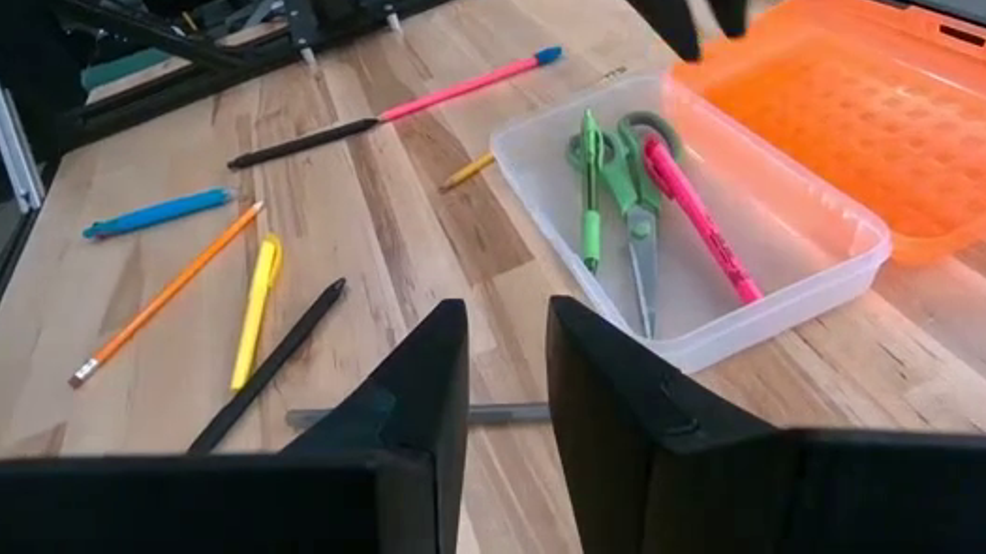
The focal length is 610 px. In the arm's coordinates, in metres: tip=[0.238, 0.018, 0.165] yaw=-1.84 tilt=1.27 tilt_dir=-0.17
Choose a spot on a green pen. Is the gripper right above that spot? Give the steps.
Green pen: pixel (588, 186)
Spot straight below the gripper: below the image
Error right in the image ≈ 0.033 m
Error up in the image ≈ 0.244 m
Image right, in the arm's axes = (cos(yaw), sin(yaw)) = (cos(-1.84), sin(-1.84)) = (-0.266, -0.964)
Image up, in the arm's axes = (-sin(yaw), cos(yaw)) = (0.964, -0.266)
Move = error right · image right + error up · image up = 0.033 · (-0.266, -0.964) + 0.244 · (0.964, -0.266) = (0.226, -0.097) m
New position = tip + move = (0.238, 0.018) + (0.226, -0.097) = (0.464, -0.079) m
Distance to move = √(0.226² + (-0.097)²) = 0.246 m
Lined up (within 0.02 m)? 0.246 ≥ 0.02, so no
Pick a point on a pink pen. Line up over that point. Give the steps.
Pink pen: pixel (701, 216)
Spot straight below the gripper: below the image
Error right in the image ≈ 0.086 m
Error up in the image ≈ 0.191 m
Image right, in the arm's axes = (cos(yaw), sin(yaw)) = (cos(-1.84), sin(-1.84)) = (-0.266, -0.964)
Image up, in the arm's axes = (-sin(yaw), cos(yaw)) = (0.964, -0.266)
Move = error right · image right + error up · image up = 0.086 · (-0.266, -0.964) + 0.191 · (0.964, -0.266) = (0.161, -0.134) m
New position = tip + move = (0.238, 0.018) + (0.161, -0.134) = (0.399, -0.116) m
Distance to move = √(0.161² + (-0.134)²) = 0.209 m
Lined up before the move (within 0.02 m)? 0.209 ≥ 0.02, so no
